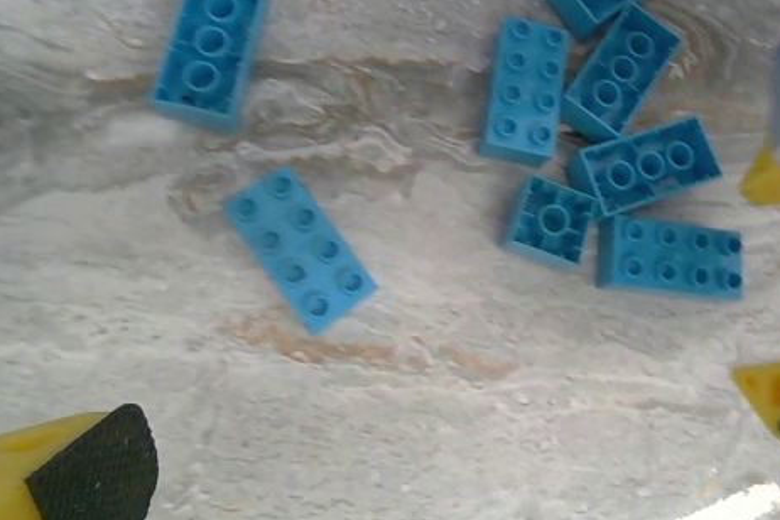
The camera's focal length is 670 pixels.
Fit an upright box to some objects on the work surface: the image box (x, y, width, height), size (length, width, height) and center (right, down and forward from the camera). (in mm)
- blue toy brick: [562, 5, 120, 137], [70, 33, 24], [107, -85, 303] mm

